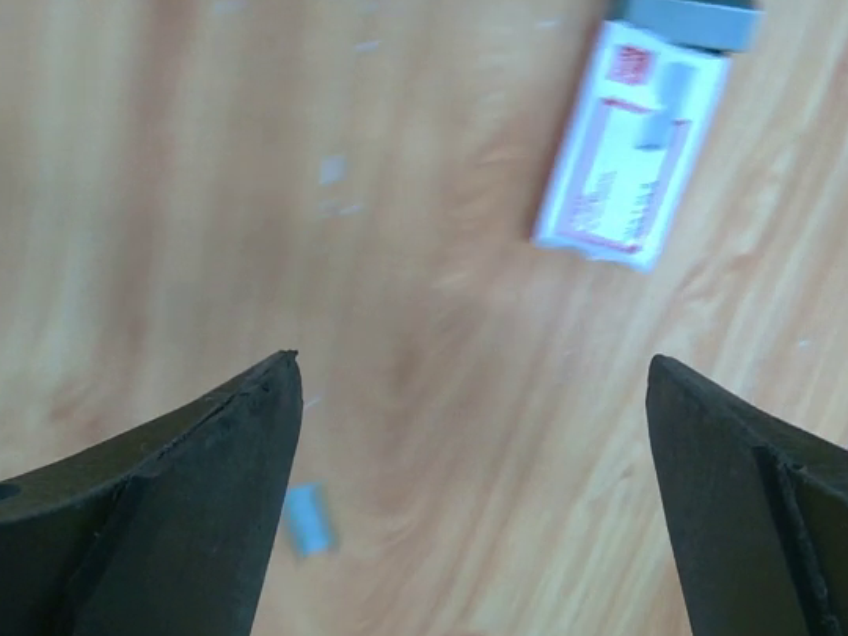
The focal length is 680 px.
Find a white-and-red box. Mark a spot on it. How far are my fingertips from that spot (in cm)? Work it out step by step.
Where the fingertips would meet: at (472, 366), depth ≈ 14.9 cm
White-and-red box: at (654, 84), depth ≈ 19.5 cm
Forward = object depth − fingertip depth = 19.5 − 14.9 = 4.6 cm
Right of the fingertips ≈ 5.2 cm
Down from the fingertips ≈ -7.6 cm
Total distance = √(forward² + right² + down²) = √(4.6² + 5.2² + (-7.6)²) = 10.3 cm
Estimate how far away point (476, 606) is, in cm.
26.6
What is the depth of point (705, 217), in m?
0.222
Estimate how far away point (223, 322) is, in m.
0.221
